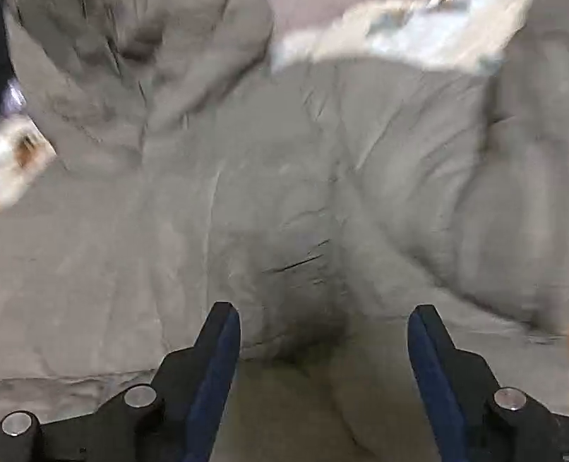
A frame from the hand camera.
The range from the camera to pixel <242, 135> is 317mm.
The scene depth at pixel <267, 92> is 330mm.
The camera sees pixel <185, 316> at a depth of 254mm.
The camera is separated from pixel <246, 245> by 265mm.
